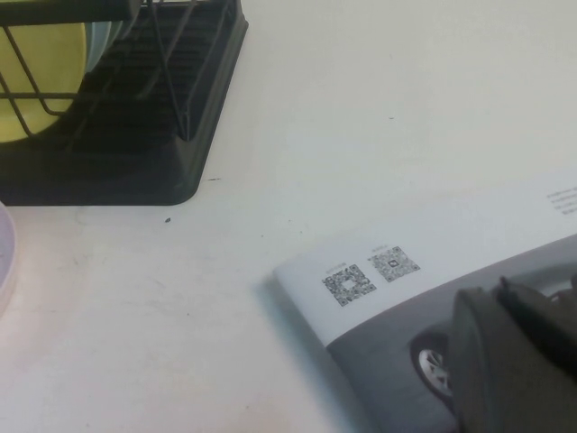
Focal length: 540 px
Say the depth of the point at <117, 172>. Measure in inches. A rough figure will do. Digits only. 14
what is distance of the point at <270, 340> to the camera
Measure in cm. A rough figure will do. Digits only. 27
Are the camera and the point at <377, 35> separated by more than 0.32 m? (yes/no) Yes
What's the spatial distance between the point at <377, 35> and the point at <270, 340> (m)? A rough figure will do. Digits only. 0.38
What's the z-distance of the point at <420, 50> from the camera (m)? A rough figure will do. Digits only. 0.51
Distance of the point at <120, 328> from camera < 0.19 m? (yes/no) No
